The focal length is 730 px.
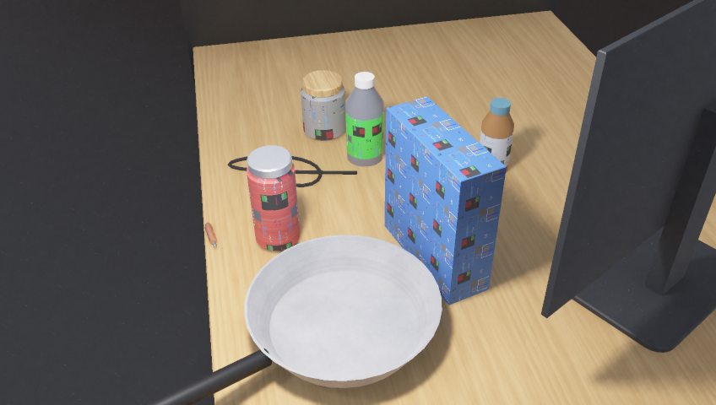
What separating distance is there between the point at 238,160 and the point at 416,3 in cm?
60.1

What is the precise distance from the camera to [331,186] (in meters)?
1.133

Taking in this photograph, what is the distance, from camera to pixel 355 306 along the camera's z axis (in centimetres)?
93.1

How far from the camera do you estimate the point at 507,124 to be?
109.5cm

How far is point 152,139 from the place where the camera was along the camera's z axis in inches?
107.70

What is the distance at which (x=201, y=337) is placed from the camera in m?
1.983

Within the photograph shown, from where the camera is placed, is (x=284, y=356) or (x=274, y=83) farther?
(x=274, y=83)

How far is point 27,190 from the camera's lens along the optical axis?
2.502m

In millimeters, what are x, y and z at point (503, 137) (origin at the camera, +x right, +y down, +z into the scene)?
(221, -99, 1102)

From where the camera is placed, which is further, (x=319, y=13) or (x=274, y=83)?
(x=319, y=13)

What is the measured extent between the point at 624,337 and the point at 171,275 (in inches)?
61.24

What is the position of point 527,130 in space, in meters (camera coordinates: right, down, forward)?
(0.292, -0.124, 1.250)

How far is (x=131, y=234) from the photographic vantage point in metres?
2.314

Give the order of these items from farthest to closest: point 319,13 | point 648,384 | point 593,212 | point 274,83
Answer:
point 319,13 > point 274,83 > point 648,384 > point 593,212

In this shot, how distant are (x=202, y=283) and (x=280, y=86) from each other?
37.24 inches

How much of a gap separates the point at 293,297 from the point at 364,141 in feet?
1.017

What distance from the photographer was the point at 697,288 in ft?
3.088
